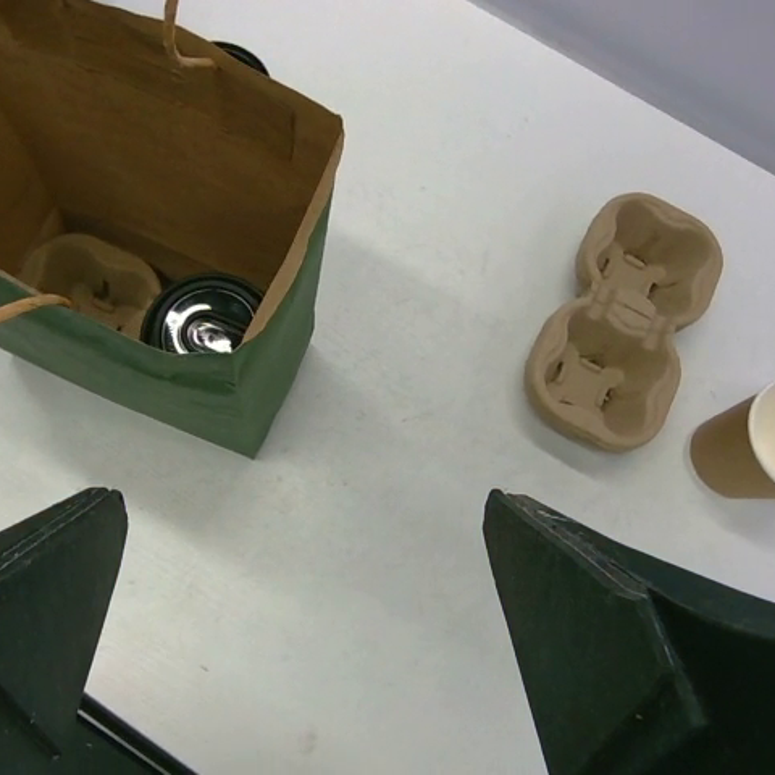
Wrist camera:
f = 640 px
- Hey, is the tan paper cup within 20 cm of your fingertips right now? Reply YES or NO.
- NO
